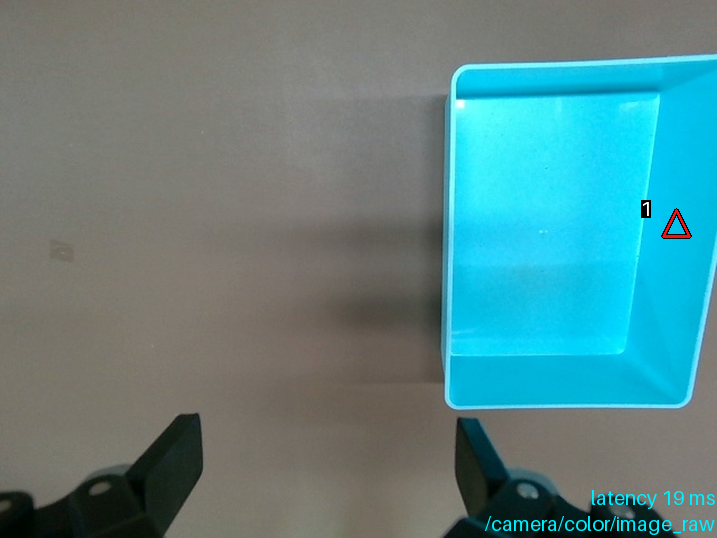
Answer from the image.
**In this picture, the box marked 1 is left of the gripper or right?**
right

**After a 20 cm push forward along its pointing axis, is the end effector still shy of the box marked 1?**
yes

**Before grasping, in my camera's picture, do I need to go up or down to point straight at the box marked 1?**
up

